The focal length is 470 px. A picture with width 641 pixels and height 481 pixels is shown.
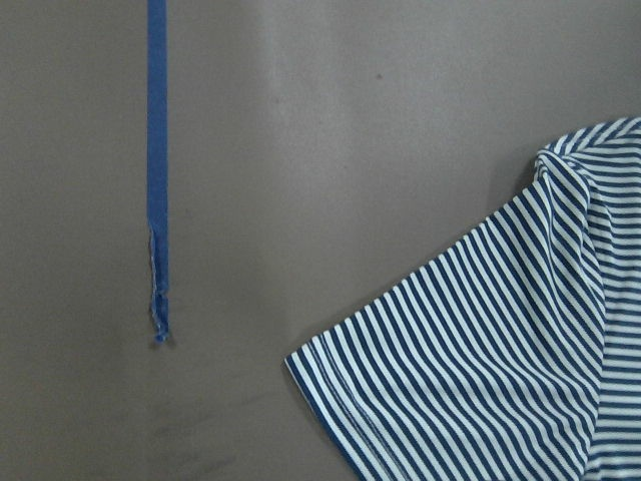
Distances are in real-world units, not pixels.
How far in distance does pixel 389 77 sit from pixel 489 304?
139mm

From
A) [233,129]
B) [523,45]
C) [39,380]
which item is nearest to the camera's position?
[39,380]

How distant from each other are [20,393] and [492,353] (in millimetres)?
228

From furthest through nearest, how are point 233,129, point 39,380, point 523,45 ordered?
1. point 523,45
2. point 233,129
3. point 39,380

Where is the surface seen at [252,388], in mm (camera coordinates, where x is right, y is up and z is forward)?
(-33, -70, 225)

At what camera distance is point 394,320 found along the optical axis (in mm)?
240

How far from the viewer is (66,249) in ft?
0.725

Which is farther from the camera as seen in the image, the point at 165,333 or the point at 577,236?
the point at 577,236

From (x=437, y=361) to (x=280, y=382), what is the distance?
3.15 inches

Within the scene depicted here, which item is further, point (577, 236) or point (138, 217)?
point (577, 236)

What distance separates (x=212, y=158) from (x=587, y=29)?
0.253 meters

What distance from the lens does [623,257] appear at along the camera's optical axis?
0.271 m

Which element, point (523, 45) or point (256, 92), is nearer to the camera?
point (256, 92)

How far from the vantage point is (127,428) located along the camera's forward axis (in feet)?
0.697

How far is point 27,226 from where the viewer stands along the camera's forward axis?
0.721 feet

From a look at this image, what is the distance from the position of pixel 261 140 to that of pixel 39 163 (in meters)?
0.109

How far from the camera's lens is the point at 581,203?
0.257 m

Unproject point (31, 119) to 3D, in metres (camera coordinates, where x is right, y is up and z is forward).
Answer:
(-0.142, 0.061, 0.228)

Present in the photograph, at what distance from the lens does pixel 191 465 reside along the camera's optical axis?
0.215 m

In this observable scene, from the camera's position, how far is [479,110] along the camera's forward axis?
27.4 cm

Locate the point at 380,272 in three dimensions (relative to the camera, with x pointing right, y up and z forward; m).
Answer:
(0.031, -0.015, 0.247)

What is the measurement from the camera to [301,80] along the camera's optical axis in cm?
25.7

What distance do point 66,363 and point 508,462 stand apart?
0.716 ft
